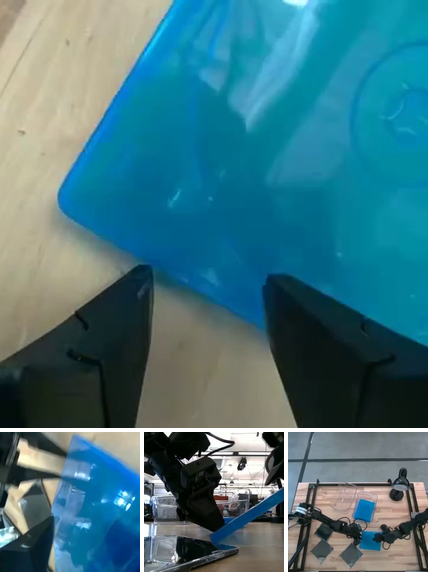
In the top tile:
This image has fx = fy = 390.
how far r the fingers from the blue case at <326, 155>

50 millimetres

